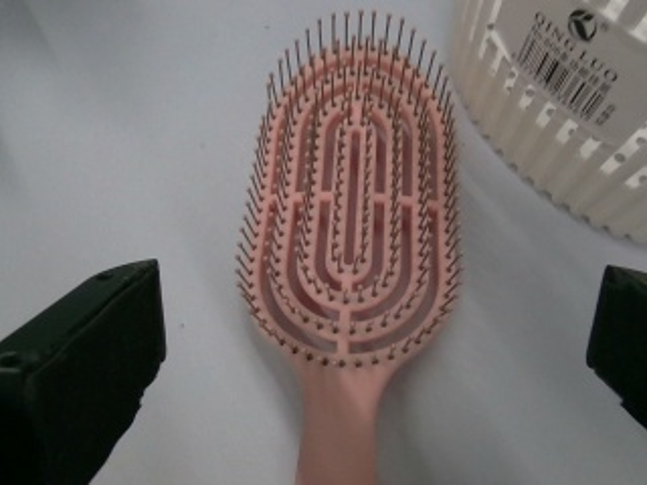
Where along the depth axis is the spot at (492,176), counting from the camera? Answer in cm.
17cm
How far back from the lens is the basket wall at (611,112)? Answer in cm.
11cm
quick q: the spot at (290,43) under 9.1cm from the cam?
nope
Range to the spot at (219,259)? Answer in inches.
6in
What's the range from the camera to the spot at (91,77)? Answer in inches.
8in
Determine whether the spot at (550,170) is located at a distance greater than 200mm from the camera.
nope
